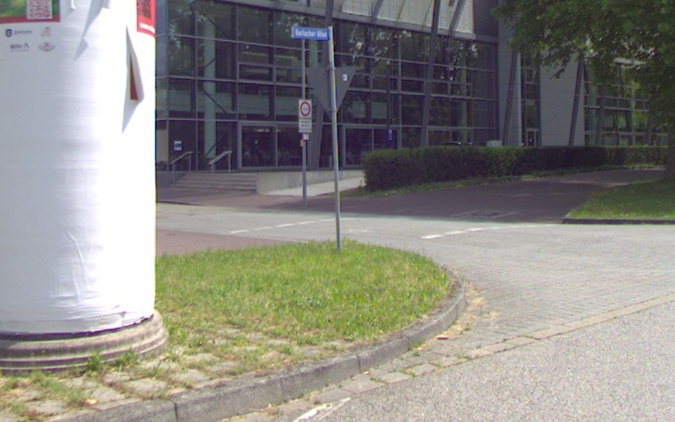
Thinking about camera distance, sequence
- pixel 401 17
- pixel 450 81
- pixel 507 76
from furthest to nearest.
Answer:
pixel 507 76
pixel 450 81
pixel 401 17

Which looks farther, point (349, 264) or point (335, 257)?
point (335, 257)

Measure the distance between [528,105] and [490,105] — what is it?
2511mm

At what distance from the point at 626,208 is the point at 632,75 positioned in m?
5.75

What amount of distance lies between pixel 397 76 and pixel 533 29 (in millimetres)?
20416

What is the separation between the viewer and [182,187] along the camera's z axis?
36.3 metres

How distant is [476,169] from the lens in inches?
1339

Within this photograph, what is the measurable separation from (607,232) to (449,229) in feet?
9.43

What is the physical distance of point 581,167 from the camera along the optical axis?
38.4 m

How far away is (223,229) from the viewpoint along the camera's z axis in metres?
17.9

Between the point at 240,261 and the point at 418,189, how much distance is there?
19621mm

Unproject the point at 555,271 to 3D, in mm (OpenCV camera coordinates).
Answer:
(2733, 718, 10535)

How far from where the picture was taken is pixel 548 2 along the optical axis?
29354 millimetres

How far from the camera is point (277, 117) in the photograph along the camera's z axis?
41860mm

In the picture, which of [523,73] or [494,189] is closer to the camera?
[494,189]

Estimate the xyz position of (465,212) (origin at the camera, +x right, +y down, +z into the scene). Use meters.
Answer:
(3.39, 0.01, 21.86)

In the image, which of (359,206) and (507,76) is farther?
(507,76)

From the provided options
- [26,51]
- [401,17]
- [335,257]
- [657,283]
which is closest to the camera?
[26,51]

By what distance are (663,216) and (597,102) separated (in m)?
51.8

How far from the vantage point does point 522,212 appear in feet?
70.1

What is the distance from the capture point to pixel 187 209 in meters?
24.9

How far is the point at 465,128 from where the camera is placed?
54322 mm

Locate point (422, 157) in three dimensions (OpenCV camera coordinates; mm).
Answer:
(3278, -2062, 31627)
